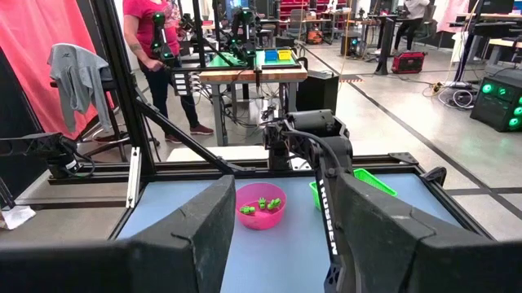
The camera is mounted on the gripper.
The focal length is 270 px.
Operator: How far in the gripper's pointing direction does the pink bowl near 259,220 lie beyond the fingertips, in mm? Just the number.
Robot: 352
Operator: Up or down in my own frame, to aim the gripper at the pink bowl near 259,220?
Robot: down
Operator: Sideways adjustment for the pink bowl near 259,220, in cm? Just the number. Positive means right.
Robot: -1.1
